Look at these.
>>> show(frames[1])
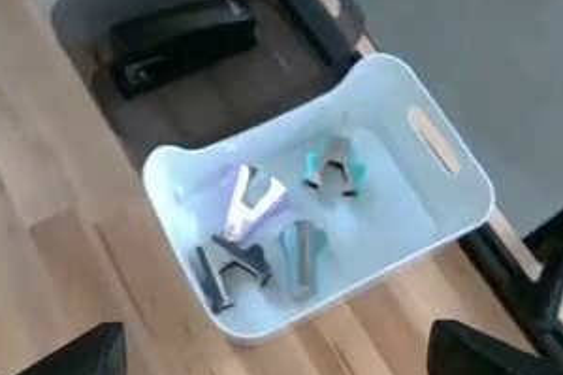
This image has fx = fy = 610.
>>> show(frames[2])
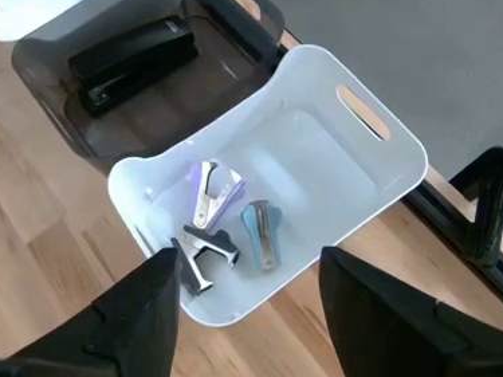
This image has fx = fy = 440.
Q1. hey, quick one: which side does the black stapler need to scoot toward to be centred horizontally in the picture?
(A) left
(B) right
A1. (B) right

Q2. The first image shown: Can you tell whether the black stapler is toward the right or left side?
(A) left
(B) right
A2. (A) left

